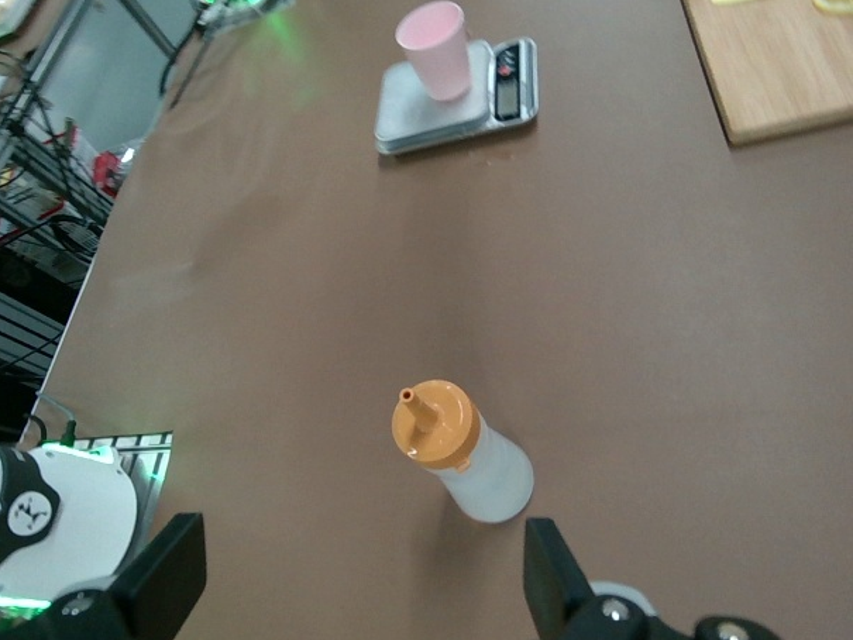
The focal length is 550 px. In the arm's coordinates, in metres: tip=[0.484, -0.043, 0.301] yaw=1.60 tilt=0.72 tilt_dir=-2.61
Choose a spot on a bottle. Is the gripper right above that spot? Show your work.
Bottle: pixel (440, 432)
Going straight down, the gripper lands at: (546, 585)
Gap right in the image ≈ -0.024 m
Gap up in the image ≈ 0.076 m
Image right, in the arm's axes = (cos(yaw), sin(yaw)) = (cos(1.60), sin(1.60)) = (-0.029, 1.000)
Image up, in the arm's axes = (-sin(yaw), cos(yaw)) = (-1.000, -0.029)
Move = gap right × image right + gap up × image up = -0.024 × (-0.029, 1.000) + 0.076 × (-1.000, -0.029) = (-0.075, -0.026) m
Goal = tip + move = (0.484, -0.043) + (-0.075, -0.026) = (0.409, -0.069) m
Distance to move = √((-0.075)² + (-0.026)²) = 0.079 m
Lined up (within 0.02 m)? 0.079 ≥ 0.02, so no
